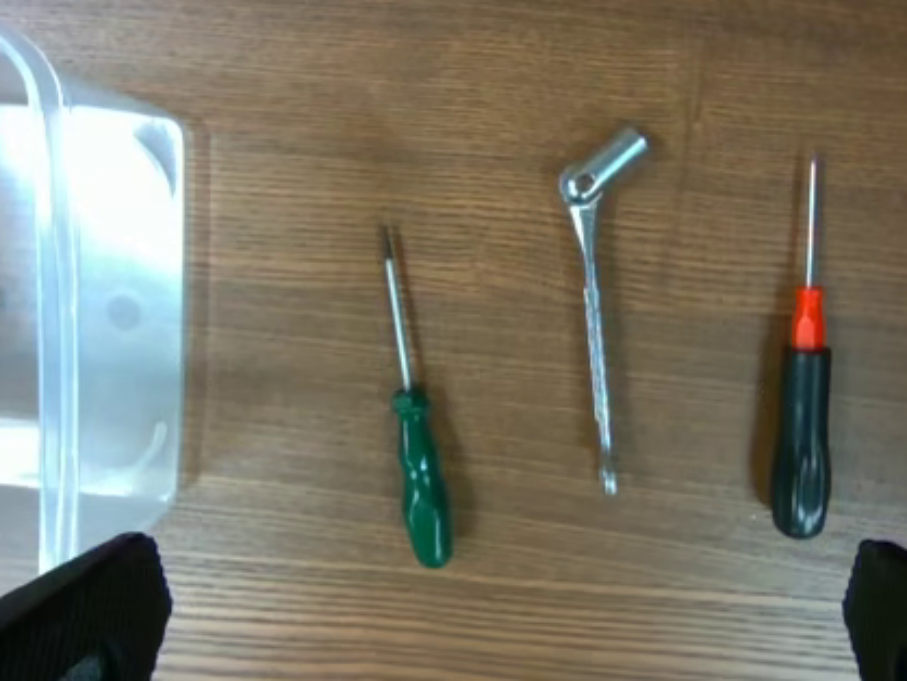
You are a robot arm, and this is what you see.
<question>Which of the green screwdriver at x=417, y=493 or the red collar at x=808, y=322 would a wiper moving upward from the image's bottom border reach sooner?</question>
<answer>the green screwdriver</answer>
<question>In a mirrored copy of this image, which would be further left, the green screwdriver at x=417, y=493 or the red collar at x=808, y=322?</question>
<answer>the red collar</answer>
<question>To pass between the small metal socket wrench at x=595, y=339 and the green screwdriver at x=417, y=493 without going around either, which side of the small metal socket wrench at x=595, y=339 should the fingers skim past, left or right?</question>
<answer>left</answer>
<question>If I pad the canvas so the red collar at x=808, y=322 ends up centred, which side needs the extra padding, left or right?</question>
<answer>right</answer>
